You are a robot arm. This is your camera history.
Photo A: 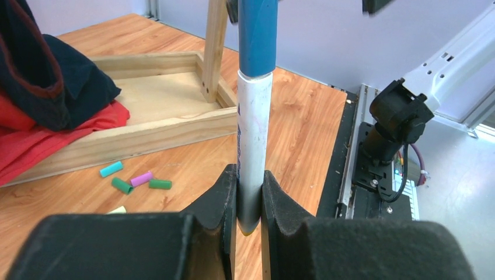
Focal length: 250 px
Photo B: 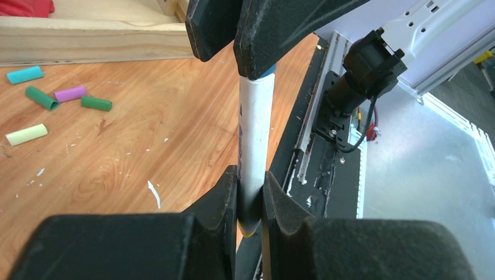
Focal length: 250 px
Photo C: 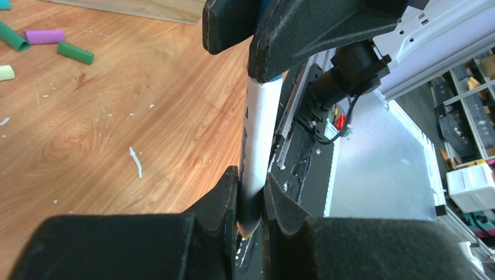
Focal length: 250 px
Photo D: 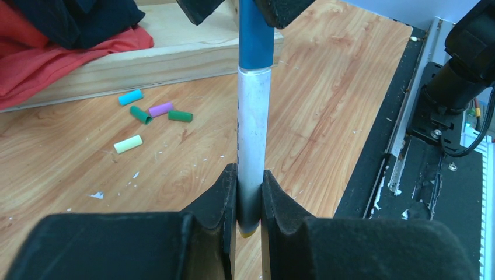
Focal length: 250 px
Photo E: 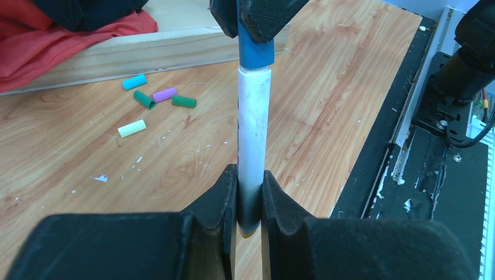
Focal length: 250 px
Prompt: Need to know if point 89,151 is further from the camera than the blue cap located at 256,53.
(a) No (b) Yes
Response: b

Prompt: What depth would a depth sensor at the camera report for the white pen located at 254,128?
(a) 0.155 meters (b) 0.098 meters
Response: b

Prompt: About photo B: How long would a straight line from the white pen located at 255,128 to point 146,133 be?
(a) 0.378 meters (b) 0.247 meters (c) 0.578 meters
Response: b

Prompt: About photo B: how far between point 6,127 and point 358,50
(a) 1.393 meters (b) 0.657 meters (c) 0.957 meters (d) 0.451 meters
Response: d

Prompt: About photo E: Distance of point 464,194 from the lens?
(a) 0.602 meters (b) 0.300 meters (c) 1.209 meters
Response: b

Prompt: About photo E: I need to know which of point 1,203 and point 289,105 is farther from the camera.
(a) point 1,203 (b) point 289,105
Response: b

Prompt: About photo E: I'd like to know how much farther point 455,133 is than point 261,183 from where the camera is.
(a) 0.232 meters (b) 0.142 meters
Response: a

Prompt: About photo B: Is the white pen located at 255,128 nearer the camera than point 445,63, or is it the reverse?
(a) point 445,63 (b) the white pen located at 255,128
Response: b

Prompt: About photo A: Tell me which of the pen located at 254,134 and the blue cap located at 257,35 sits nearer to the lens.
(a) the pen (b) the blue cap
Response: b

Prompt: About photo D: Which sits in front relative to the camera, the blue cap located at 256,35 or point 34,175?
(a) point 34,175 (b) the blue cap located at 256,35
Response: b

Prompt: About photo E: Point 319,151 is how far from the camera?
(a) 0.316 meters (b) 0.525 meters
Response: a

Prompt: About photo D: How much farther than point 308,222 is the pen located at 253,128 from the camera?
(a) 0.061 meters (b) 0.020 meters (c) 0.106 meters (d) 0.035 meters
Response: a

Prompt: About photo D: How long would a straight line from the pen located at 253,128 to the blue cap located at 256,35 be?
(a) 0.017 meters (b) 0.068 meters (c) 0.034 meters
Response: c

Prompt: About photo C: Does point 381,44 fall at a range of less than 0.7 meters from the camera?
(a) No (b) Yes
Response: b

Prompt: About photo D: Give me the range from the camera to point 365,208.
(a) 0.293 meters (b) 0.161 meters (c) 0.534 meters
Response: a

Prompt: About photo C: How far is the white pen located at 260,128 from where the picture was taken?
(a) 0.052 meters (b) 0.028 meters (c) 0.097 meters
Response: c

